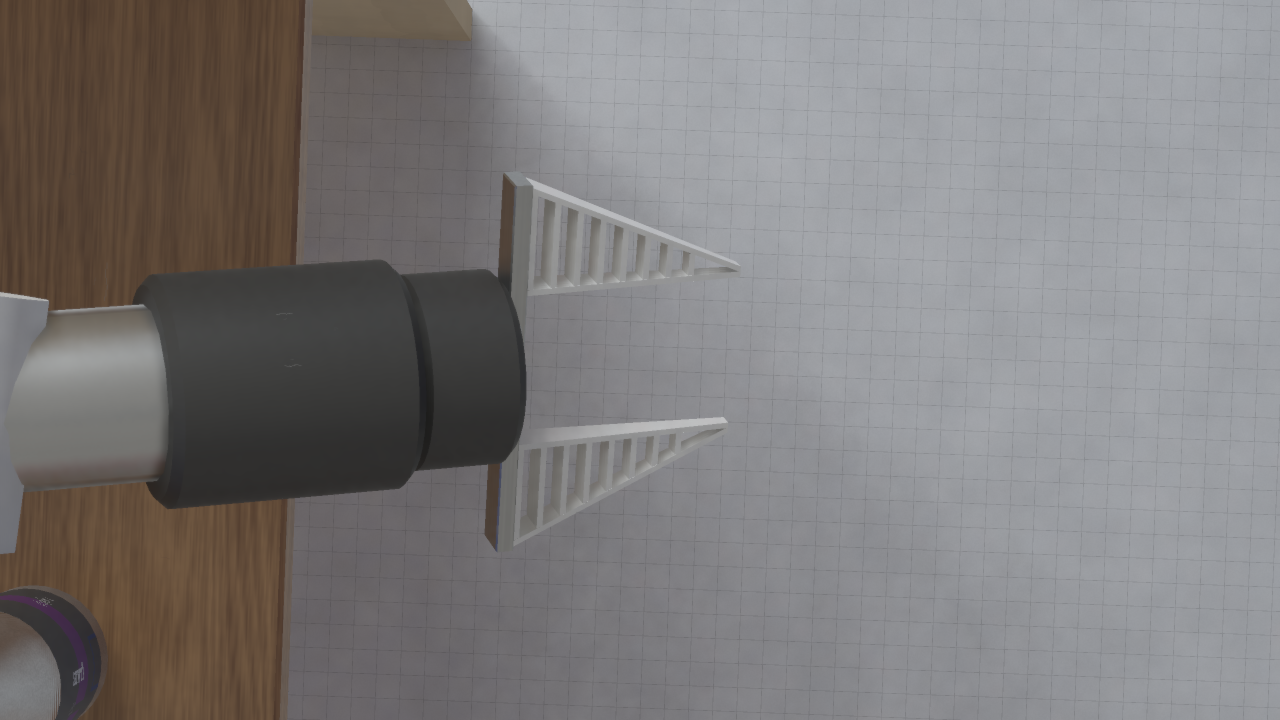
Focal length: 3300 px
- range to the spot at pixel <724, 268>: 3 feet
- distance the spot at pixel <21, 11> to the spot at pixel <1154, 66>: 3 feet
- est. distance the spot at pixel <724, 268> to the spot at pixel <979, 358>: 3 feet
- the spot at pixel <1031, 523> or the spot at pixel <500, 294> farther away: The spot at pixel <1031, 523>
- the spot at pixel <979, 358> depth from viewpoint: 7 feet
